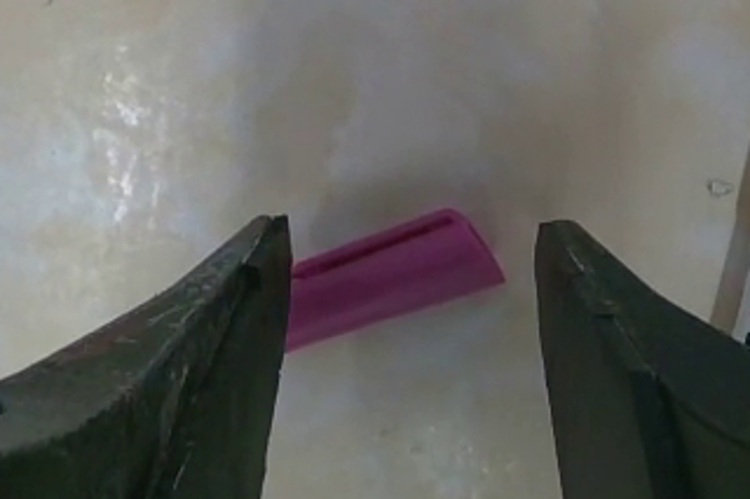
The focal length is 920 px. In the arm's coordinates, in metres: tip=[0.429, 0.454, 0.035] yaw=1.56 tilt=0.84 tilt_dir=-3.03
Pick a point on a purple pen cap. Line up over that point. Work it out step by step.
Purple pen cap: pixel (430, 261)
Going straight down, the gripper lands at: (418, 235)
Error right in the picture ≈ 0.002 m
Error up in the picture ≈ -0.004 m
Picture right, in the arm's axes = (cos(yaw), sin(yaw)) = (cos(1.56), sin(1.56)) = (0.011, 1.000)
Picture up, in the arm's axes = (-sin(yaw), cos(yaw)) = (-1.000, 0.011)
Move = error right × picture right + error up × picture up = 0.002 × (0.011, 1.000) + (-0.004) × (-1.000, 0.011) = (0.004, 0.002) m
Goal = tip + move = (0.429, 0.454) + (0.004, 0.002) = (0.433, 0.456) m
Distance to move = √(0.004² + 0.002²) = 0.004 m
Lined up to begin with (within 0.02 m)? 0.004 < 0.02, so yes
